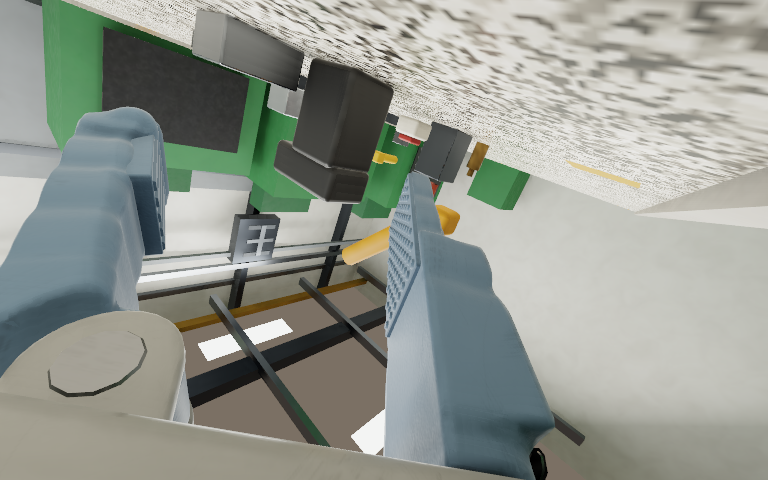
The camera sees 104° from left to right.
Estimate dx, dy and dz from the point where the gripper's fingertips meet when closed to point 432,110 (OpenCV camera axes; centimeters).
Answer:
(4.5, -11.7, 17.4)

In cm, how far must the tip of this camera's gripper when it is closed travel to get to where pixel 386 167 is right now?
416.8

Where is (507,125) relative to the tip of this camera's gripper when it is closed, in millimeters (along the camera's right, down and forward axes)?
(86, -67, 83)

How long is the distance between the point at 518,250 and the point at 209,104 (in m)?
5.31

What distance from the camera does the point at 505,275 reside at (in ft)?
19.47

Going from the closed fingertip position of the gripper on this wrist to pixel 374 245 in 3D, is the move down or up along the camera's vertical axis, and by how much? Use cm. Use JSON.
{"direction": "down", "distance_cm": 2.2}

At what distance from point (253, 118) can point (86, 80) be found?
108.3cm

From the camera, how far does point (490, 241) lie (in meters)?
6.08

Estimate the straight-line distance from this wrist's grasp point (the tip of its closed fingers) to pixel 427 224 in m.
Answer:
0.05

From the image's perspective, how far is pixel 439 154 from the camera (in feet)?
1.54

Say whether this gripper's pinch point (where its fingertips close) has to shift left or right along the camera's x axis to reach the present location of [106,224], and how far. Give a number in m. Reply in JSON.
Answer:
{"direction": "left", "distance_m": 0.063}

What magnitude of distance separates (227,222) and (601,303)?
634.1 cm

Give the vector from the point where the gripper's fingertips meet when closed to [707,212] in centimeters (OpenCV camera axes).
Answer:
(16.0, 0.4, 1.3)

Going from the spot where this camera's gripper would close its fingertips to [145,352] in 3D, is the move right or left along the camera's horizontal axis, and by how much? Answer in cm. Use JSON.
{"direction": "left", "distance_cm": 4.2}

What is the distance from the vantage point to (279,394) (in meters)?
4.05

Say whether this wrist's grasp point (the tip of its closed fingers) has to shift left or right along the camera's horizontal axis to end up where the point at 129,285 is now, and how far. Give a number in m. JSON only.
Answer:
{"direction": "left", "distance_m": 0.063}

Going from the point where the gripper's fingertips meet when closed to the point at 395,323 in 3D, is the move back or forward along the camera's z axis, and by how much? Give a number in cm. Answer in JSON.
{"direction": "back", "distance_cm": 5.2}

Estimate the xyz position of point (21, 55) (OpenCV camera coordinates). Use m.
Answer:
(-3.349, -1.704, 2.815)

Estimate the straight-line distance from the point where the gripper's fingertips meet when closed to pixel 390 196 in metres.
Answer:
4.09

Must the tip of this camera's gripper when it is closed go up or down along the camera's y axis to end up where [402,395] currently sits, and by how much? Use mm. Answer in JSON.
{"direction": "down", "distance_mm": 52}
